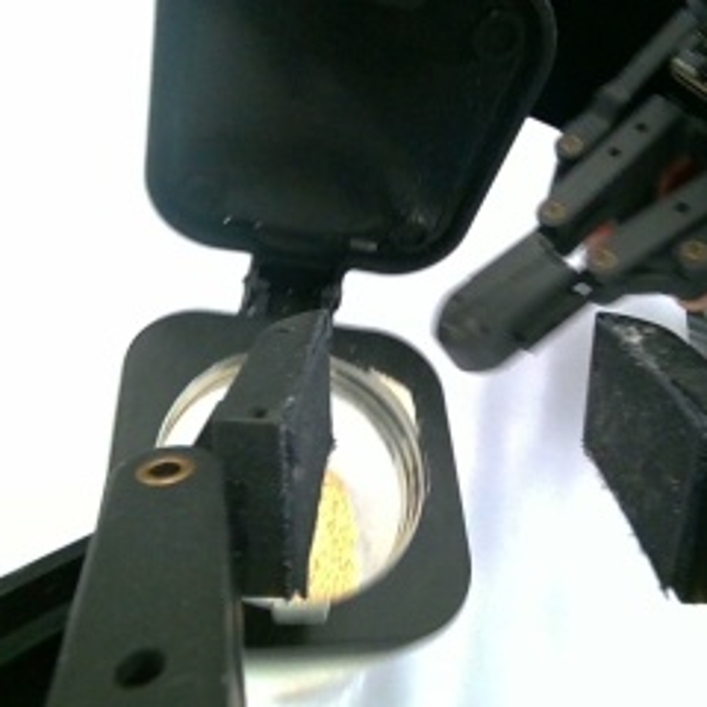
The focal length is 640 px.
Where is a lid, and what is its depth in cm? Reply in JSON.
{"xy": [340, 107], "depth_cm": 12.6}
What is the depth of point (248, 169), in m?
0.135
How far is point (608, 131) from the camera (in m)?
0.184
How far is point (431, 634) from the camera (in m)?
0.124
